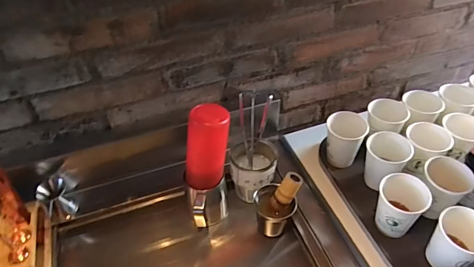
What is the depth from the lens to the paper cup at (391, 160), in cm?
64.8
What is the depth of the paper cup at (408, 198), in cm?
59.6
